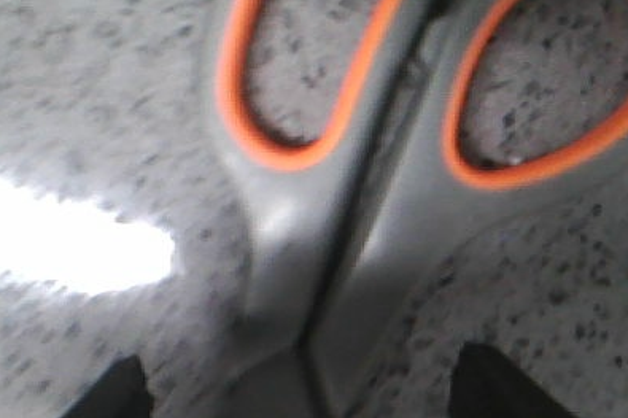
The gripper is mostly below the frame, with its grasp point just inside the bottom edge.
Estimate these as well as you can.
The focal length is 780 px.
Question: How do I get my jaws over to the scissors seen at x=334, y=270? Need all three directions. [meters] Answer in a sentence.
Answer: The fingertips need to go 0.005m right, 0.012m up and 0.022m forward.

